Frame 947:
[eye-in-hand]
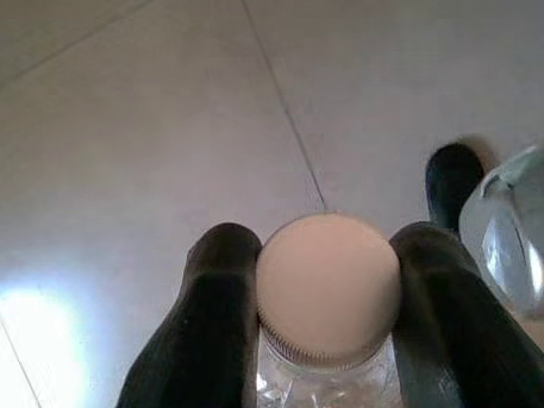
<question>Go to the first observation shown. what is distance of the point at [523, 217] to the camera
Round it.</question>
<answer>approximately 25 cm</answer>
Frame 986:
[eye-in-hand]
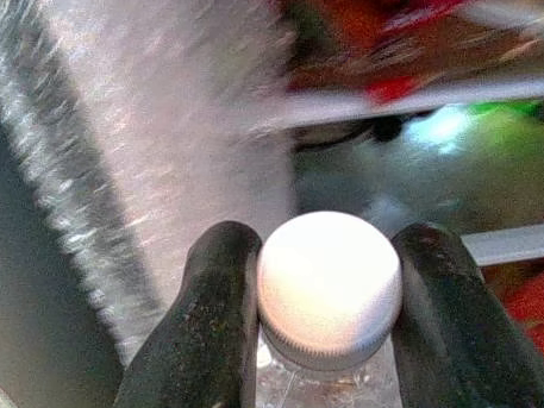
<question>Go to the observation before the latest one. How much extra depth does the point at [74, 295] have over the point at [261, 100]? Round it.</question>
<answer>approximately 11 cm</answer>
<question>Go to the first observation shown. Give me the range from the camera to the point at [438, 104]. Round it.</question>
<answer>approximately 59 cm</answer>
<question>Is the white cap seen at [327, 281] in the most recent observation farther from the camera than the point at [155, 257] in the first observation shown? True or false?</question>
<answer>false</answer>
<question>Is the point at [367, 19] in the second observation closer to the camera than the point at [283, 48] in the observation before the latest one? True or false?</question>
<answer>true</answer>
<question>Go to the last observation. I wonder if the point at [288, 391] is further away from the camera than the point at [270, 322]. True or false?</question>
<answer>true</answer>
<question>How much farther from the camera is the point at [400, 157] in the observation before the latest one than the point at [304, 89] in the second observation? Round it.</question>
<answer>29 cm</answer>
